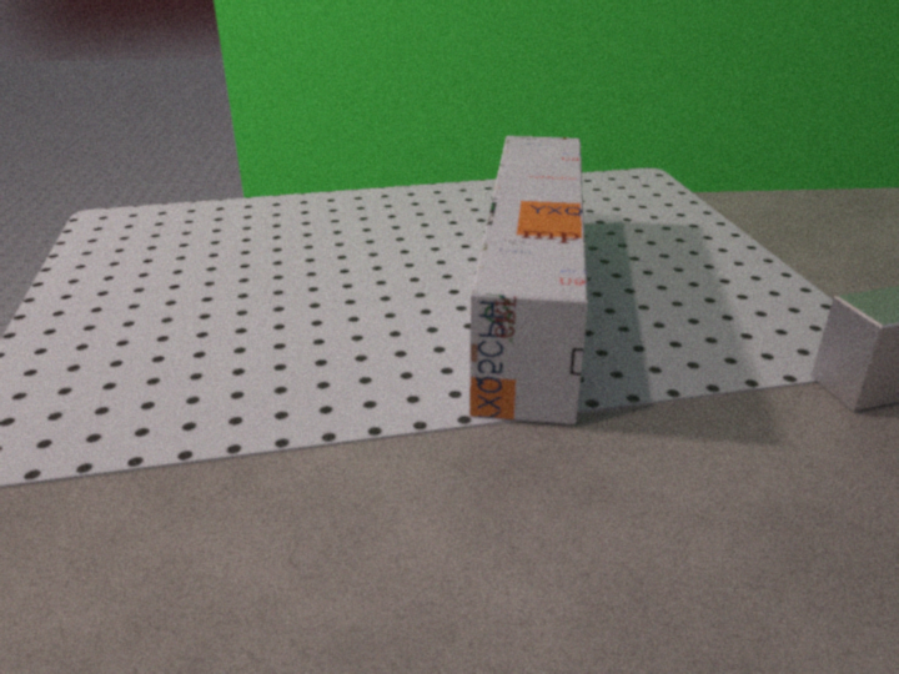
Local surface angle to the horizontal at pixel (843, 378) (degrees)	90
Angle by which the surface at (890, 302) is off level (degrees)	0
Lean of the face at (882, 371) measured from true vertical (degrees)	0
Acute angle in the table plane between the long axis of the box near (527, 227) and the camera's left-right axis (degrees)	83
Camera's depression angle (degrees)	31
